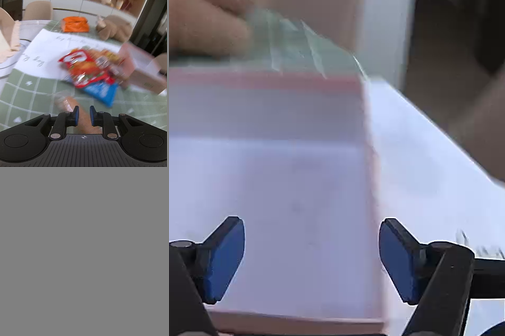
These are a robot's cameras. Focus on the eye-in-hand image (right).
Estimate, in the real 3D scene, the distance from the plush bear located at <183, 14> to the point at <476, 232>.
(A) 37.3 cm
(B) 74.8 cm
A
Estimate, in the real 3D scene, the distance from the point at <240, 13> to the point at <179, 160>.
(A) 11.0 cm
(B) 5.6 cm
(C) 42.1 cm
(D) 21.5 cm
D
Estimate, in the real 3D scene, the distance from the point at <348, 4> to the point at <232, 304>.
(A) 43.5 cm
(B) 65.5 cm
B
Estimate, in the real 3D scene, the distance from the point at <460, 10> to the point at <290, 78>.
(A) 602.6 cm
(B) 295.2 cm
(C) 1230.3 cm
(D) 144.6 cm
B
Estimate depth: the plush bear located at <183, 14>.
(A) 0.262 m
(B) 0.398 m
B
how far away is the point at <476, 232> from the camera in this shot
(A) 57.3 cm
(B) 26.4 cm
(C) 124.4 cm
B
